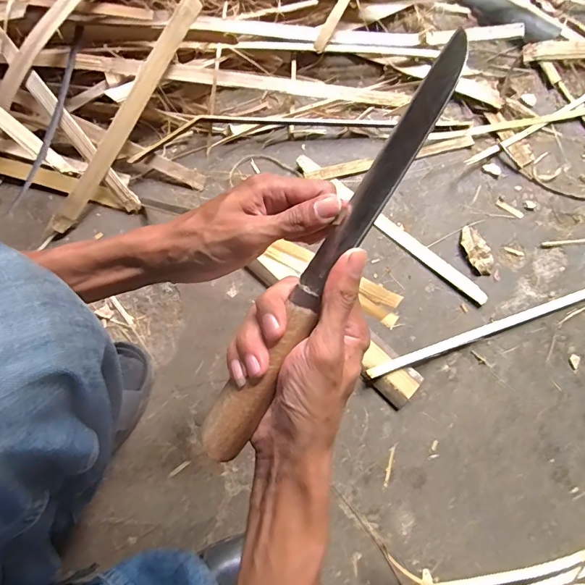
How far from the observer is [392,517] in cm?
52.9

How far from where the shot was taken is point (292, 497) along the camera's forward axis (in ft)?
0.829

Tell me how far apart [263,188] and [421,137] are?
107mm

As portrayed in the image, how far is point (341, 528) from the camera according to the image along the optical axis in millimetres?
529

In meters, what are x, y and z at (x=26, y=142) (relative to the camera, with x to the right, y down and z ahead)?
(-0.339, -0.191, 0.531)

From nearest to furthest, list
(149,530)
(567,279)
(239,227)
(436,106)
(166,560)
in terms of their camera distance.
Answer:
1. (436,106)
2. (239,227)
3. (166,560)
4. (149,530)
5. (567,279)

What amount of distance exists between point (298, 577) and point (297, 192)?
0.795ft

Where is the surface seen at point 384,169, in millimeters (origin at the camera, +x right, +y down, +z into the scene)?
(57, -76, 257)

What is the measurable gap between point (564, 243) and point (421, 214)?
0.208 metres

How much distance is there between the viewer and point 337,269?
0.808ft

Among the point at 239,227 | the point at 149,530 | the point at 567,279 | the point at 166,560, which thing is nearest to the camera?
the point at 239,227

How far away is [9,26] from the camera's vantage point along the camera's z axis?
0.544m

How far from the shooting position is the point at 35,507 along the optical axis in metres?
0.198

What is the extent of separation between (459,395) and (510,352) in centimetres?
9.5

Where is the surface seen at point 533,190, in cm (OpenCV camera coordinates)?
(35.8, -15.2, 61.7)

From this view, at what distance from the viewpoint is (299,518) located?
0.252 meters

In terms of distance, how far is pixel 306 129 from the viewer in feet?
2.057

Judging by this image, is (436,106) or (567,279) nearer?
(436,106)

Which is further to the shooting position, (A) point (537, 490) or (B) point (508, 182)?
(B) point (508, 182)

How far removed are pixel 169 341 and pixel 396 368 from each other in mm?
308

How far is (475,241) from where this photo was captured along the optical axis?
0.599 m

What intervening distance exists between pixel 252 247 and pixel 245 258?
1.1 cm

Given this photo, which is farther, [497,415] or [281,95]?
[281,95]
